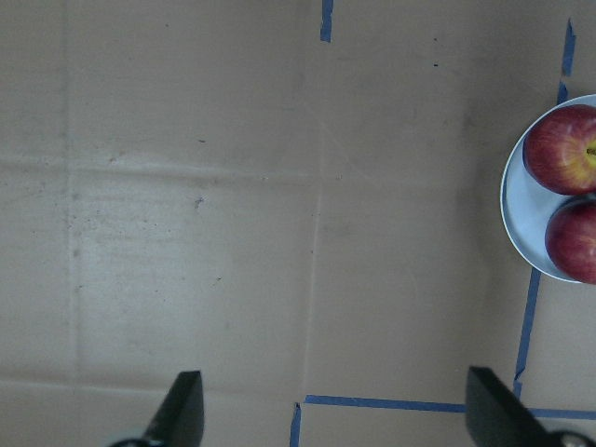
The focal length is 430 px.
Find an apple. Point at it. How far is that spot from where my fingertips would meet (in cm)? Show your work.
Where the fingertips would meet: pixel (332, 380), depth: about 16.0 cm
Apple: pixel (560, 144), depth: about 35.7 cm
Ahead = object depth - fingertip depth = 35.7 - 16.0 = 19.7 cm
Right of the fingertips: about 20.4 cm
Down from the fingertips: about -12.4 cm
Total distance = sqrt(ahead^2 + right^2 + down^2) = sqrt(19.7^2 + 20.4^2 + (-12.4)^2) = 31.0 cm
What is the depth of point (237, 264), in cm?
44.0
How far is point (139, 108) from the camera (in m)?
0.416
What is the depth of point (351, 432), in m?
0.470
